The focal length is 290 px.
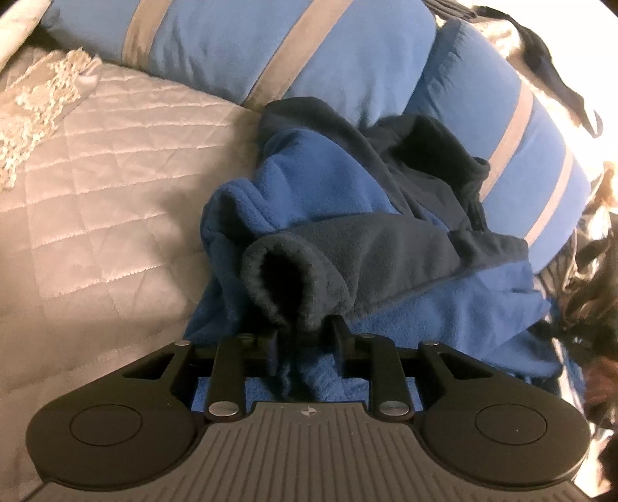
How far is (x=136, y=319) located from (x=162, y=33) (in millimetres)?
341

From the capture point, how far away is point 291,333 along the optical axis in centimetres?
12.3

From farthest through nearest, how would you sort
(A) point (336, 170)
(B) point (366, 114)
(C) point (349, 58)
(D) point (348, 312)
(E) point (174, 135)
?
(B) point (366, 114) → (C) point (349, 58) → (E) point (174, 135) → (A) point (336, 170) → (D) point (348, 312)

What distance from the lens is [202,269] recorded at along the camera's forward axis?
183 mm

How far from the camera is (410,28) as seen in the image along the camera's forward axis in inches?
11.93

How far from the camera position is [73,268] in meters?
0.131

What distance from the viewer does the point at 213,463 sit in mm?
42

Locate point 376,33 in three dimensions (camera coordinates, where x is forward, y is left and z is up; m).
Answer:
(0.294, -0.092, 0.307)

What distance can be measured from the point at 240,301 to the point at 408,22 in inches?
17.46

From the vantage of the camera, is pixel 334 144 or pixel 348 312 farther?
pixel 334 144

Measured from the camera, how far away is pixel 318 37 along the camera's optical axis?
0.929ft

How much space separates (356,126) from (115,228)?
326mm

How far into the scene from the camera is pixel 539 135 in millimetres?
385

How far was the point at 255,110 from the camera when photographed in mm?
353

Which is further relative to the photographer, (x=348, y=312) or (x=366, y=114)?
(x=366, y=114)

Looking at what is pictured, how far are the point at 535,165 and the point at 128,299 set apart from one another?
2.135 ft

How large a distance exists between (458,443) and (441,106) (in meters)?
0.457

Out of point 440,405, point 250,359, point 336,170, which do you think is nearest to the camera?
point 440,405

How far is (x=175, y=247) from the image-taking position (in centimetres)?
18.2

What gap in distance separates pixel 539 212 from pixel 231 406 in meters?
0.676

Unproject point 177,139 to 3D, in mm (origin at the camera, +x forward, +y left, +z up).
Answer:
(255, 134, 123)

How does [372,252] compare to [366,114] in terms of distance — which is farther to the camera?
[366,114]

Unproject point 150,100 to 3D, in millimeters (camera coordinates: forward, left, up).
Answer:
(266, 189, 190)
